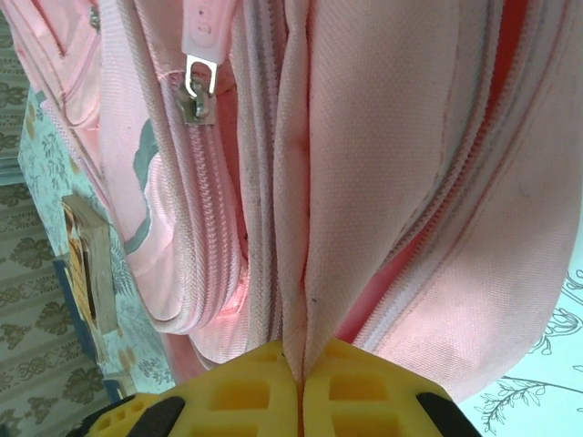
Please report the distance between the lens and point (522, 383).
162 millimetres.

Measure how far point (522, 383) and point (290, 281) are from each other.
150 millimetres.

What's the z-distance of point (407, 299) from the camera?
108 millimetres.

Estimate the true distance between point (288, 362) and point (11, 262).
818 millimetres.

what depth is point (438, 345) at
117 millimetres.

